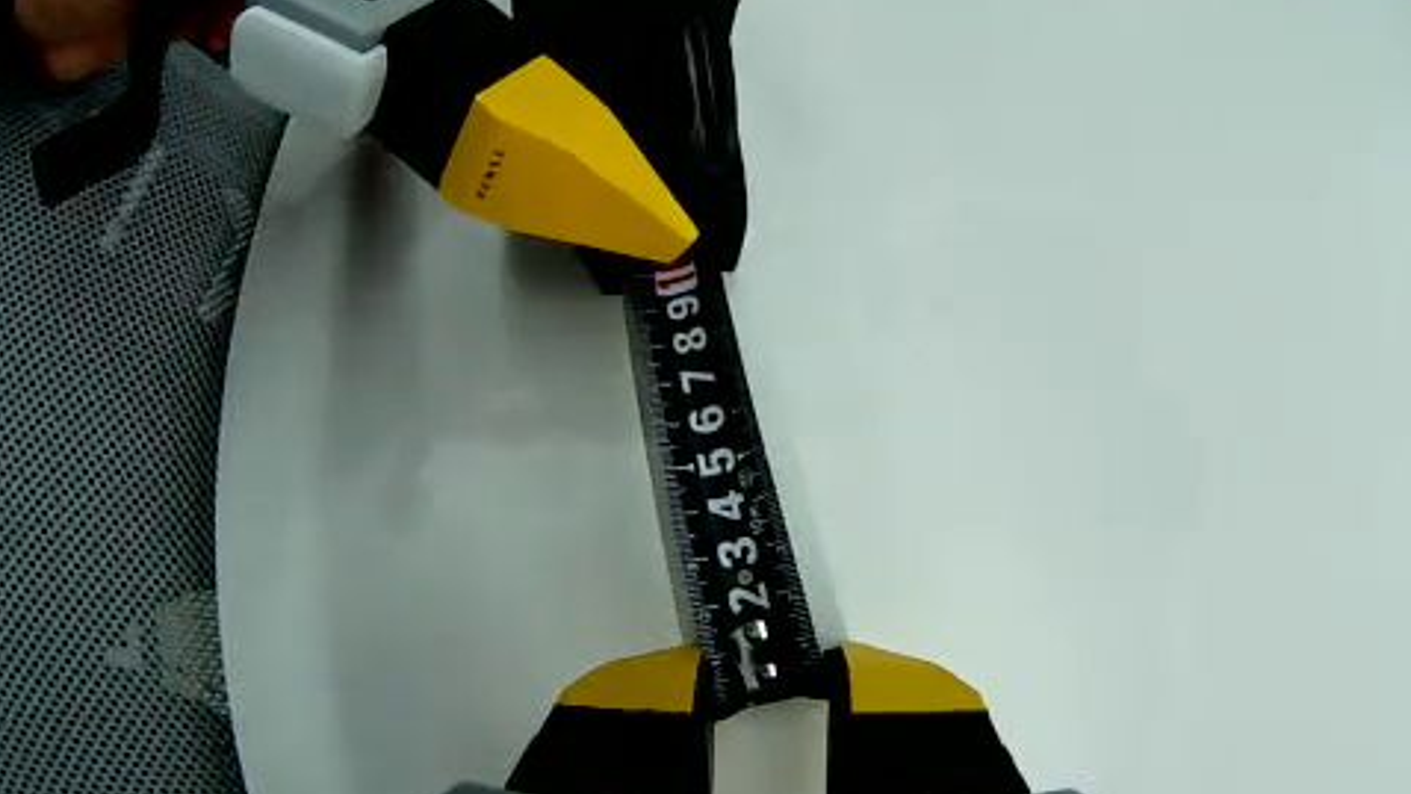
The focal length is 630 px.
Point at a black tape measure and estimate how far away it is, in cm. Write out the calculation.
Position in the image: (721, 515)
Opposite edges: (658, 503), (769, 475)
Span in the image = √((769 - 658)² + (503 - 475)²) = 114 px
Real span ≈ 2.3 cm
Distance from the camera = focal length · real span / span in the image = 630 · 2.3 / 114 = 12.7 cm
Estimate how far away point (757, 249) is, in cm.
16.7
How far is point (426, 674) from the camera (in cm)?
12.0
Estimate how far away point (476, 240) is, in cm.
17.0
